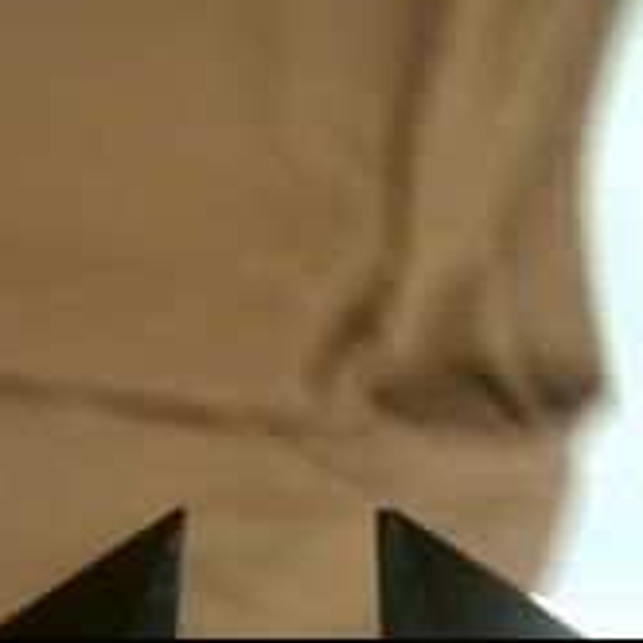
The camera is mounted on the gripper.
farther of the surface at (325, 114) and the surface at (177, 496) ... The surface at (177, 496)
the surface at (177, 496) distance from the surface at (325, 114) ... 0.131 metres
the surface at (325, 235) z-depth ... 0.254 metres
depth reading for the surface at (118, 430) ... 0.281 metres
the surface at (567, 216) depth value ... 0.249 metres
